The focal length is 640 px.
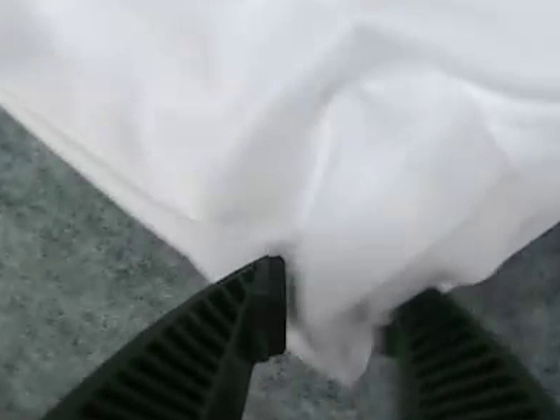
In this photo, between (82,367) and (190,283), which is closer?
(190,283)

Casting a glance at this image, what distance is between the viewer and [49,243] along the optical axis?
0.537ft

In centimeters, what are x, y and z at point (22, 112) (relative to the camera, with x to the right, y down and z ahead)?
(-5.4, -2.1, 14.1)

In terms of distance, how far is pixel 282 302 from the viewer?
0.12m

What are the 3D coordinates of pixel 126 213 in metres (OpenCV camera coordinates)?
(-0.036, 0.001, 0.155)

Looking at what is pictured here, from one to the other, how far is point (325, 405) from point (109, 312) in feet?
0.21

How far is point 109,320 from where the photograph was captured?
0.572ft

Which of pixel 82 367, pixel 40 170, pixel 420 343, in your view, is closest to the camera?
pixel 420 343

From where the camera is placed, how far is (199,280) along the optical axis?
16.2 cm

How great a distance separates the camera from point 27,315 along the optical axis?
17.8cm

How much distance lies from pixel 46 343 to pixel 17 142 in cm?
6.1

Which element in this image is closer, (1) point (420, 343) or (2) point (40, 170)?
(1) point (420, 343)

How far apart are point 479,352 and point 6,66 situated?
0.342 ft

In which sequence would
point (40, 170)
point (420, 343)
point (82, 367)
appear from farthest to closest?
point (82, 367) > point (40, 170) > point (420, 343)

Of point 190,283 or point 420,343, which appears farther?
point 190,283

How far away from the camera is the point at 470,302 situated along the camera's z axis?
151 millimetres

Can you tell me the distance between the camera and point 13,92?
136 mm

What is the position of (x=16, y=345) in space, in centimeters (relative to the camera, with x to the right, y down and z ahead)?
(-7.1, 3.6, 18.5)

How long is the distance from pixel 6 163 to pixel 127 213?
2.9 centimetres

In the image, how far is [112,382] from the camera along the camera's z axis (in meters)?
0.10

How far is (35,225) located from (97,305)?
0.087 feet

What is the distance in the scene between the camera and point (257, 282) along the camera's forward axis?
0.400ft
